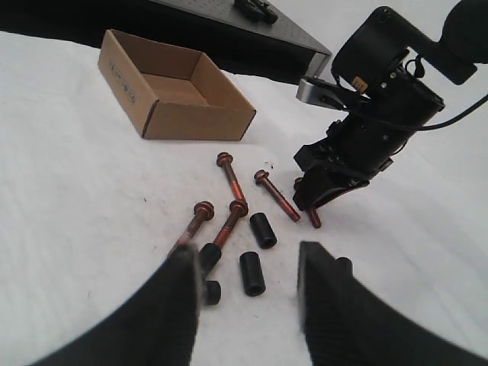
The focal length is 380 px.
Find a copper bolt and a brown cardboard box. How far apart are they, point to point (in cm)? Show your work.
Copper bolt: pixel (261, 175), depth: about 42.4 cm
Brown cardboard box: pixel (173, 93), depth: about 50.4 cm
Difference in the image plane: about 15.8 cm
Depth difference = 50.4 - 42.4 = 8.0 cm
Straight-line distance = sqrt(difference in the image plane^2 + depth difference^2) = sqrt(15.8^2 + 8.0^2) = 17.7 cm
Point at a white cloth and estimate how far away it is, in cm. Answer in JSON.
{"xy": [97, 198], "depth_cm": 30.3}
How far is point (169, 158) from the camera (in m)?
0.388
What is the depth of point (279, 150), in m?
0.518
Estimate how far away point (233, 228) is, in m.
0.350
